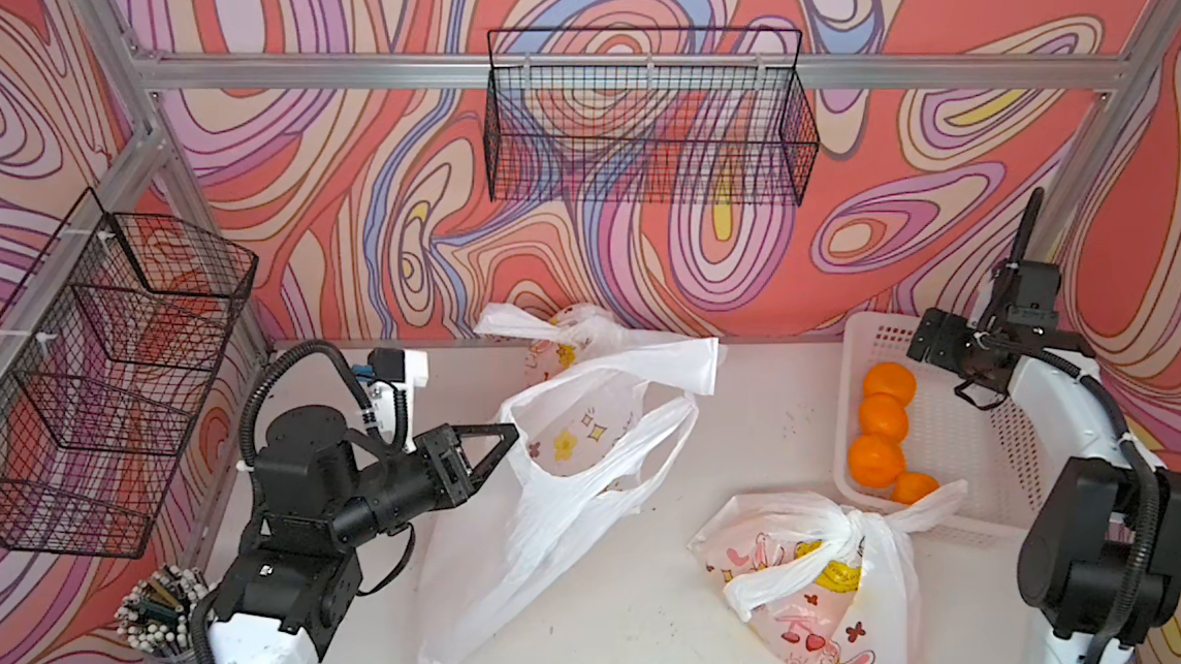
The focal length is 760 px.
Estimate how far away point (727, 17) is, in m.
0.896
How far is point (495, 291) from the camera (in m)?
1.191
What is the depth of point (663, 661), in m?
0.899
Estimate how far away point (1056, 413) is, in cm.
65.1
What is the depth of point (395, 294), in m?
1.190
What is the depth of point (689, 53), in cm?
92.7
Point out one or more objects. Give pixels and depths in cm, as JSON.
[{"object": "printed white plastic bag", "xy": [833, 589], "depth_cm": 83.2}, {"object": "cup of pens", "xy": [157, 607], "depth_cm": 77.1}]
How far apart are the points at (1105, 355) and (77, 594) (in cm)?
126.8
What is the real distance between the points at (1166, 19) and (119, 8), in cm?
118.4
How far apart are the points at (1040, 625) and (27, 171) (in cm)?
101.6
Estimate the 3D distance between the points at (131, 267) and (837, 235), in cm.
93.9
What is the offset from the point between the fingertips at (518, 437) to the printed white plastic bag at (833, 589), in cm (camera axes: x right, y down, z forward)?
33.3, 17.0, 13.5
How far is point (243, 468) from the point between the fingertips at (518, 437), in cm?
24.4
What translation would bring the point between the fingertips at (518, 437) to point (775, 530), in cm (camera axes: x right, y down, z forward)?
27.1, 10.6, 13.9
